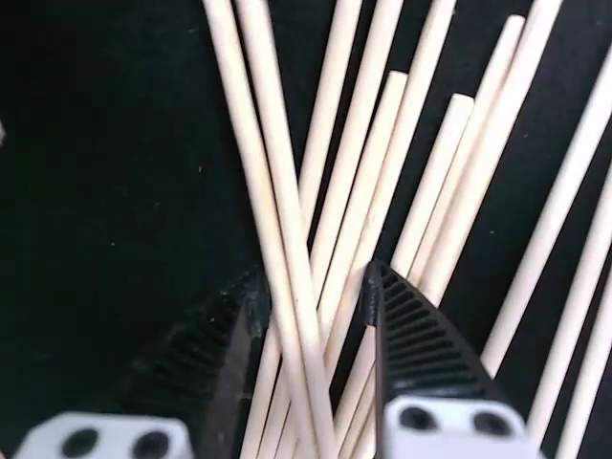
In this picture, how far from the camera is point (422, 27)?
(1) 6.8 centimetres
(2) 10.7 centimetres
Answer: (2) 10.7 centimetres
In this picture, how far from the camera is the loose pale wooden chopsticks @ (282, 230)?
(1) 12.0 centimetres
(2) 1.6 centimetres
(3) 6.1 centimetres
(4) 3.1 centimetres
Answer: (1) 12.0 centimetres
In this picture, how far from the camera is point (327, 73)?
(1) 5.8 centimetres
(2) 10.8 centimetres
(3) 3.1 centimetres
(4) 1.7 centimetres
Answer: (2) 10.8 centimetres
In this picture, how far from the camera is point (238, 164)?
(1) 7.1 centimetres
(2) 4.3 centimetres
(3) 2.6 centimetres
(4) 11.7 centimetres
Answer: (4) 11.7 centimetres
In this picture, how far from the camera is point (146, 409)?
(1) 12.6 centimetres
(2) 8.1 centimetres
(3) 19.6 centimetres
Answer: (2) 8.1 centimetres
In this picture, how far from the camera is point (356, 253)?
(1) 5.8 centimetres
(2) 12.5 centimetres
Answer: (2) 12.5 centimetres
